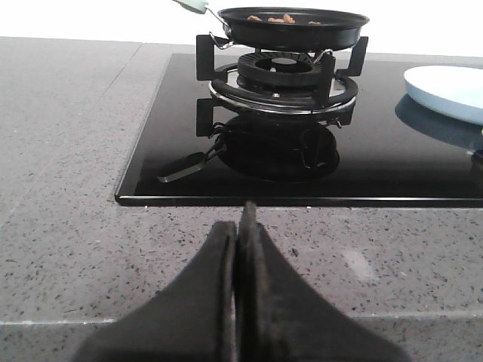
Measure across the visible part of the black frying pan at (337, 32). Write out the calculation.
Physical span ~ 13.1 cm
Opposite edges: (229, 26), (359, 33)
Span in the image = sqrt((359 - 229)**2 + (33 - 26)**2) = 130 px
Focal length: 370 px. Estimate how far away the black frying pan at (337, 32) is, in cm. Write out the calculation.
Distance = focal length * physical span / span in the image = 370 * 13.1 / 130 = 37.3 cm
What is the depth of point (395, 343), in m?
0.17
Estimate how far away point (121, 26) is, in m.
0.67
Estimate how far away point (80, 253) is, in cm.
19.9
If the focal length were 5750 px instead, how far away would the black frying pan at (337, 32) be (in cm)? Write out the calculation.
Distance = focal length * physical span / span in the image = 5750 * 13.1 / 130 = 579.4 cm
